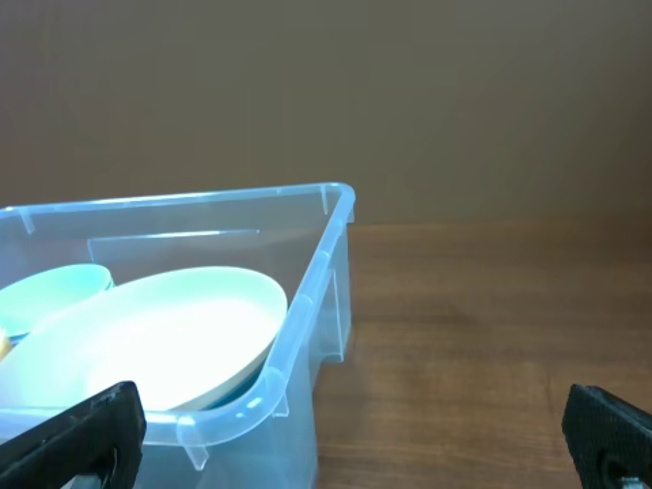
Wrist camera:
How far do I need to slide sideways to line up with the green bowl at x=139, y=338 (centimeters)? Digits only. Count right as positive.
-20.0

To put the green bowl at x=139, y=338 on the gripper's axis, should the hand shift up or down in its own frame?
down

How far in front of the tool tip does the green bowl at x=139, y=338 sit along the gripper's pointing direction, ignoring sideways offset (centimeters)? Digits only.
24.1

